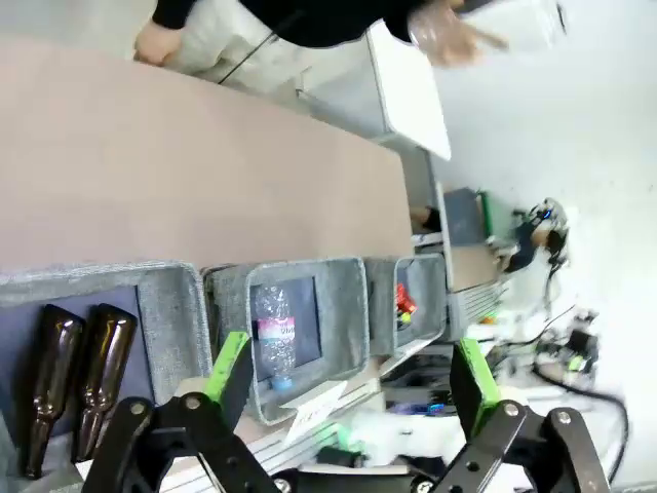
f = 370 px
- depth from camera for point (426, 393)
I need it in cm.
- 204 centimeters.
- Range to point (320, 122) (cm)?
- 81 centimeters.
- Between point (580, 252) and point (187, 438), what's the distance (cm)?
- 360 centimeters.
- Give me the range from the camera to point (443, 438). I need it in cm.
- 83 centimeters.
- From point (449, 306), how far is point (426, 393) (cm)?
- 53 centimeters.
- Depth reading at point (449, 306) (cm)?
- 205 centimeters.
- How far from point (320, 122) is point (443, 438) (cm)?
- 82 centimeters.
